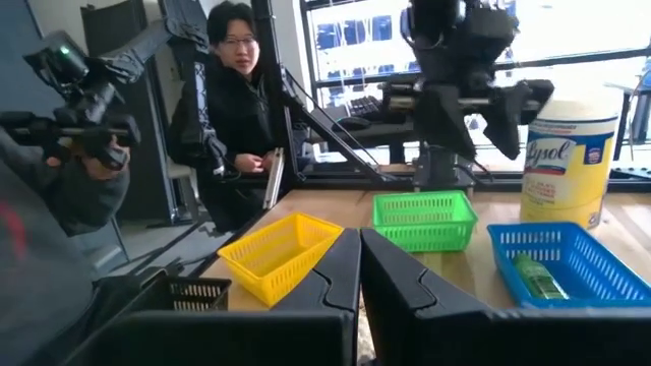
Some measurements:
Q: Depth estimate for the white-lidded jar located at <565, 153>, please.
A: 447 mm
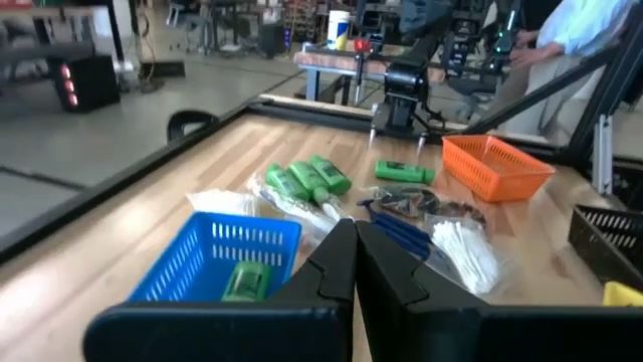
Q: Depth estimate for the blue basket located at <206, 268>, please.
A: 337 mm
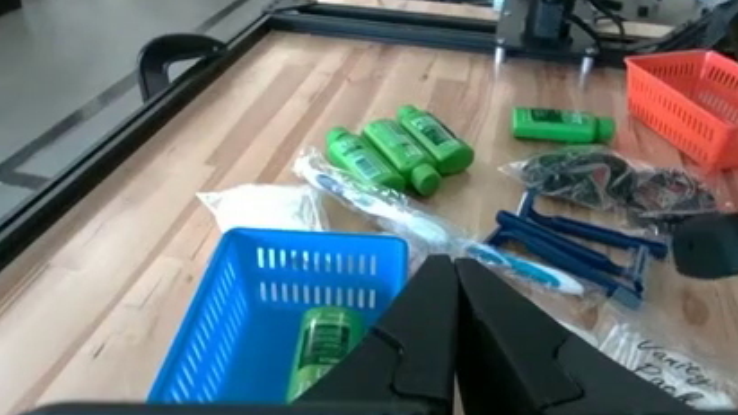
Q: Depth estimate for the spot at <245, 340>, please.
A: 361 mm
